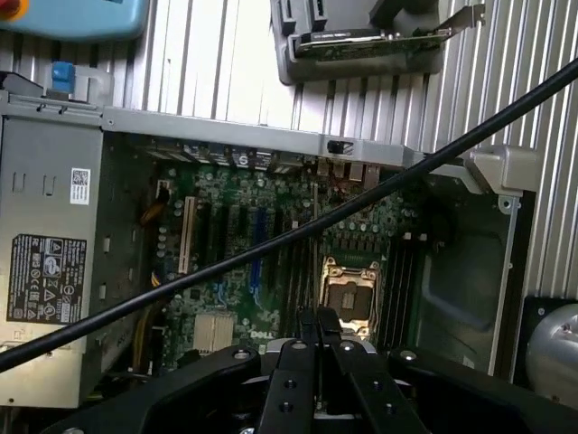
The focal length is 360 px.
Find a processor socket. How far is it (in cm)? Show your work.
Pixel: (348, 288)
Edges: (319, 295), (377, 300)
Apparent span = sqrt((377 - 319)**2 + (300 - 295)**2) = 58 px
Actual span ~ 7.2 cm
Depth = focal length * actual span / apparent span = 360 * 7.2 / 58 = 44.7 cm
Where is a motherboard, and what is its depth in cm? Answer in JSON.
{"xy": [221, 212], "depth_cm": 41.0}
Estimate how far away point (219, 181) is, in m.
0.41
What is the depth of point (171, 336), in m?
0.41
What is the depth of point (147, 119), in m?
0.25
